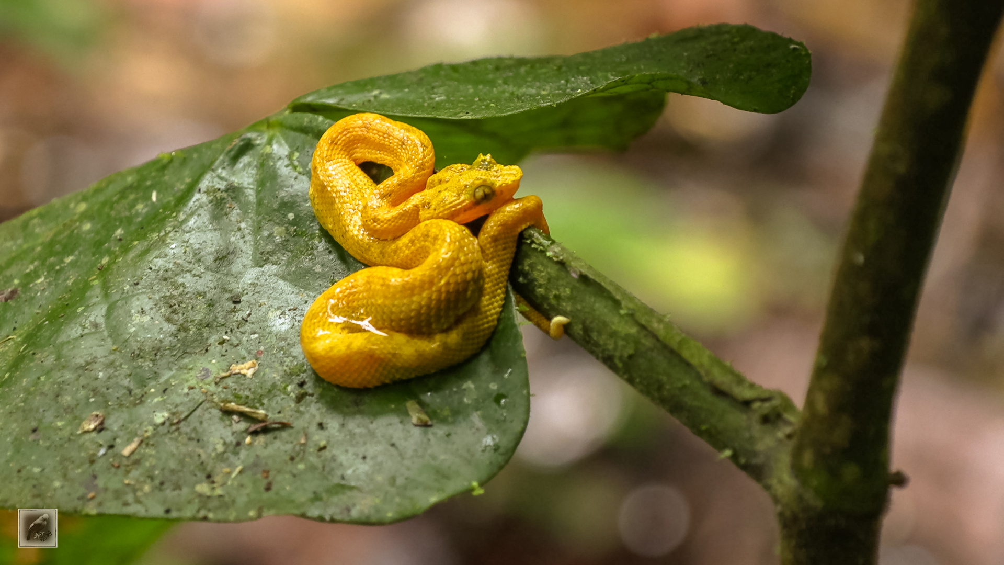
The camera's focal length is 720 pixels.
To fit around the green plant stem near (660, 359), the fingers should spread 1.9 centimetres.
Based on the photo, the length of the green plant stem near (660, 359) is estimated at 9.0 centimetres.
